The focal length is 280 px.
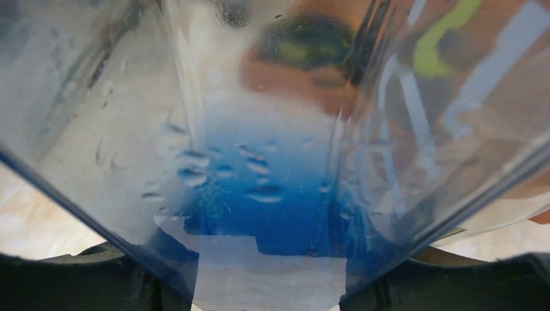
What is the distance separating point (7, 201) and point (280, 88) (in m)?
0.310

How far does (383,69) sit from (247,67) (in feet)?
0.248

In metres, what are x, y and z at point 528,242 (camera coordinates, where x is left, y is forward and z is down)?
(-0.263, 0.288, 0.089)

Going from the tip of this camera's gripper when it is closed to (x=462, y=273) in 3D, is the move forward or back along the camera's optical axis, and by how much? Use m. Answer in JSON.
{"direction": "back", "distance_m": 0.105}

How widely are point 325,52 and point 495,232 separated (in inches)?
11.05

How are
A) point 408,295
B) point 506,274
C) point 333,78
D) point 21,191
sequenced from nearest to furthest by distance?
point 506,274, point 408,295, point 333,78, point 21,191

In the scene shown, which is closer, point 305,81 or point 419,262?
point 419,262

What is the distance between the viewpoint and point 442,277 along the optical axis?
4.8 centimetres

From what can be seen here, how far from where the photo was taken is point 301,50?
158 mm

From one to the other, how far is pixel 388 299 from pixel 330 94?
0.375ft

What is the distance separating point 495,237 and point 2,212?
19.71 inches

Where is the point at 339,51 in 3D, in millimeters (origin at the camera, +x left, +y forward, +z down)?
(-36, 155, -59)

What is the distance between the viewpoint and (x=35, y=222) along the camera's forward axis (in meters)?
0.272

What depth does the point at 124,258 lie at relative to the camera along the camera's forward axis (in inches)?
2.58

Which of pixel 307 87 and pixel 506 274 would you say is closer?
pixel 506 274

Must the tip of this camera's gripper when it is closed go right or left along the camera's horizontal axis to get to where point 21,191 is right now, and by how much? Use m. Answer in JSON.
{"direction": "left", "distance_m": 0.257}

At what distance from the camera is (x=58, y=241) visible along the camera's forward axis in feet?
0.870

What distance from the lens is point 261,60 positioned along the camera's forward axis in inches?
6.36

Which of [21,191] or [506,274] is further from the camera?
[21,191]

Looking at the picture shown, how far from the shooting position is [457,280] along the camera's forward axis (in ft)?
0.151

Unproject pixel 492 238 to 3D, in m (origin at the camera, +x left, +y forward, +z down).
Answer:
(-0.226, 0.288, 0.085)

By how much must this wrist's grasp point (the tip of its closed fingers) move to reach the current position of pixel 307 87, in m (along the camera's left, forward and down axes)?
(-0.022, 0.010, -0.060)

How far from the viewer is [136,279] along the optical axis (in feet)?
0.214

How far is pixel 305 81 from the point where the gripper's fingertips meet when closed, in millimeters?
68

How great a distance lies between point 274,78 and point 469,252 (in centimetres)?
27.1

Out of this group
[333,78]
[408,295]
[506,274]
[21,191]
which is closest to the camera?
[506,274]

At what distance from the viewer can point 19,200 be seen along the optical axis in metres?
0.281
